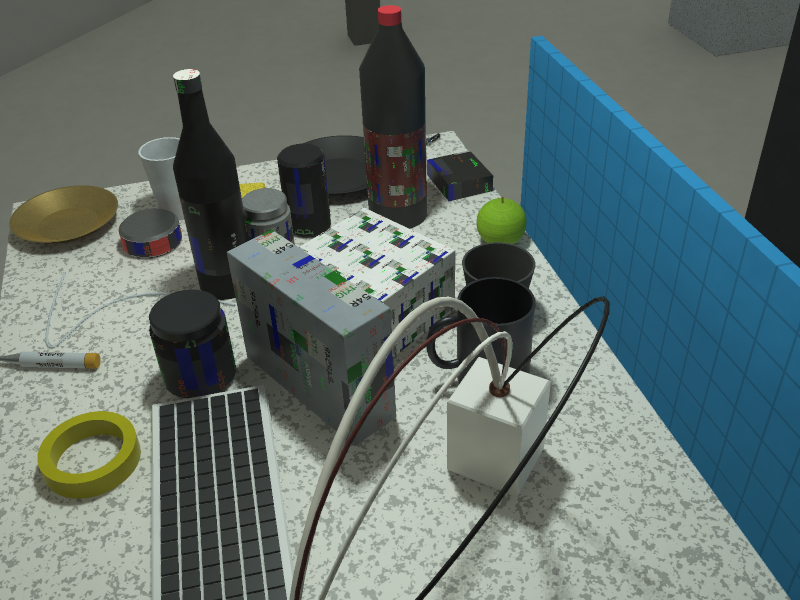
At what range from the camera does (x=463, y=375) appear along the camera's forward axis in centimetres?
98.6

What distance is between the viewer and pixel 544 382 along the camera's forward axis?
2.804 feet

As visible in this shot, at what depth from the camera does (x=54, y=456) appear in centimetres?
92.3

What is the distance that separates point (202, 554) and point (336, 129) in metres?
2.580

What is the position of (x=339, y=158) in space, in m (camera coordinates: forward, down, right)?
(1.427, -0.235, -0.100)

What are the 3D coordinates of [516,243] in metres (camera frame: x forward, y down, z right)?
(1.224, -0.081, 0.166)

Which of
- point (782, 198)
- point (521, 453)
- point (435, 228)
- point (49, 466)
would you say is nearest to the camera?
point (521, 453)

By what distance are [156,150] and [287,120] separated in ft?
6.829

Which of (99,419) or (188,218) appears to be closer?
(99,419)

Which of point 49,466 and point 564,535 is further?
point 49,466

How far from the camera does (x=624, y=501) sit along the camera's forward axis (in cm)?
86.5

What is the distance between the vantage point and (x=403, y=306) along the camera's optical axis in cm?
101.5

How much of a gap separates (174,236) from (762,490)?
848 millimetres

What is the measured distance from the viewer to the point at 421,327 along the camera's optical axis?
106.6 centimetres

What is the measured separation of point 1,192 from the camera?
116.36 inches

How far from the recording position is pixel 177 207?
1.285 m

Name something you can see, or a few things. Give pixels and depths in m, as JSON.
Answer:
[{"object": "bottle", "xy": [394, 123], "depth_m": 1.153}]

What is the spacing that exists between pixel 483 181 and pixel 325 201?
0.831 ft
